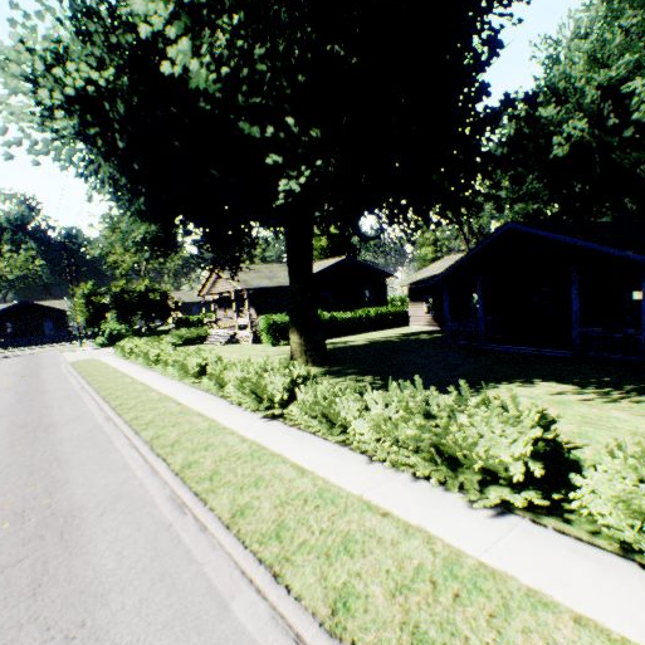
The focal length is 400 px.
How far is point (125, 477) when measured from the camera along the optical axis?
8.71 metres

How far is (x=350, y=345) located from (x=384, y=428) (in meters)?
19.0

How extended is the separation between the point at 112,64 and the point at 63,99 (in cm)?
433

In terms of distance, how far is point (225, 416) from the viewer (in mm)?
12098

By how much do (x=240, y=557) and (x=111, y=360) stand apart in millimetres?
29121

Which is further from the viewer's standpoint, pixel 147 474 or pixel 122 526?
pixel 147 474

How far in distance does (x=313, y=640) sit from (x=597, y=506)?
376 centimetres

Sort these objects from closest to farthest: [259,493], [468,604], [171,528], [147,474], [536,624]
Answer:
[536,624]
[468,604]
[171,528]
[259,493]
[147,474]

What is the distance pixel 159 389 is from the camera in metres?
17.5

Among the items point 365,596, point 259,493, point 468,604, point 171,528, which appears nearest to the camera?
point 468,604

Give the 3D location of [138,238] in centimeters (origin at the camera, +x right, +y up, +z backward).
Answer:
(-903, 410, -2088)

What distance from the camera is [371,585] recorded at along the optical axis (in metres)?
4.43

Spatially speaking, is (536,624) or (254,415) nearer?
(536,624)

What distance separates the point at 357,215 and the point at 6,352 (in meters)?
54.5

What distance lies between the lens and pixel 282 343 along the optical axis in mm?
31150

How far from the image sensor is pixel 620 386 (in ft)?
36.2

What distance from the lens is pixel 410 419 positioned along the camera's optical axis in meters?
7.47

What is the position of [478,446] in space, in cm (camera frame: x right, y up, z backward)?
(248, -199, -613)

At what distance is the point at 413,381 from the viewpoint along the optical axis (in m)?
14.4

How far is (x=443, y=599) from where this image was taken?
408 cm

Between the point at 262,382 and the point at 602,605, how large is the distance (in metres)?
9.60

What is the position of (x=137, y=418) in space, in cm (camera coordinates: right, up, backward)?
(-578, -307, -1305)
